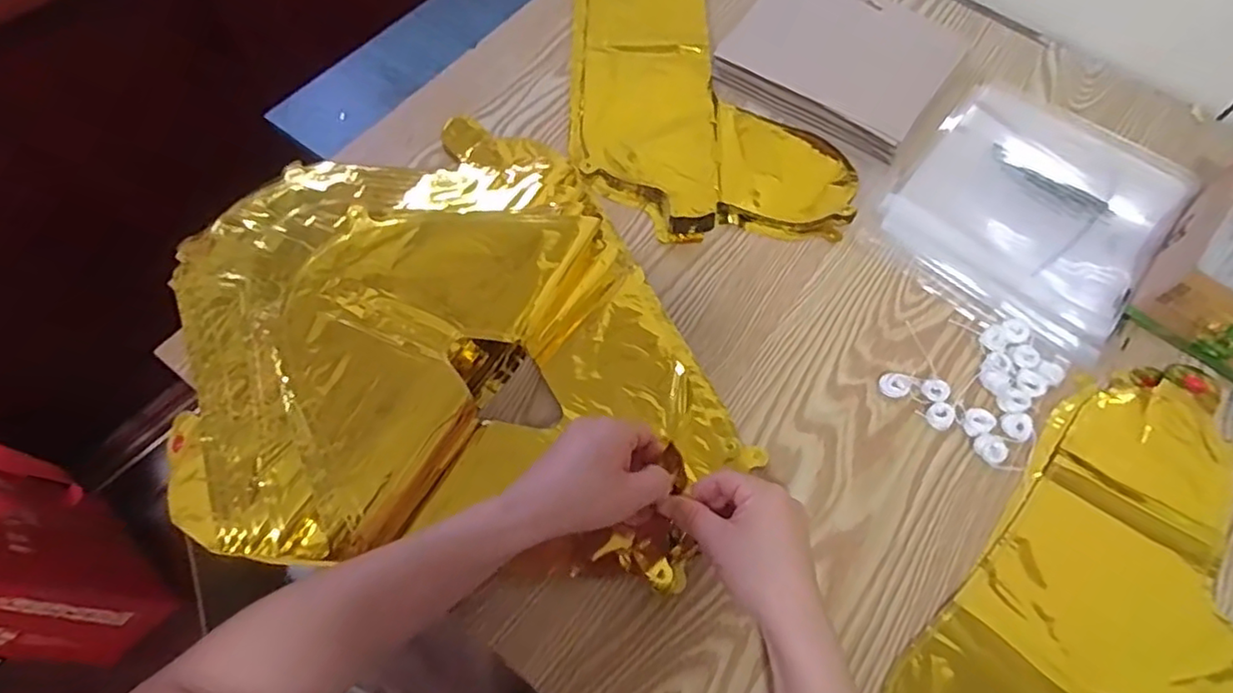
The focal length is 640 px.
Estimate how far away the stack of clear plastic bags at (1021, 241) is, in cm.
58.8
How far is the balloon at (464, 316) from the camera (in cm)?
47.6
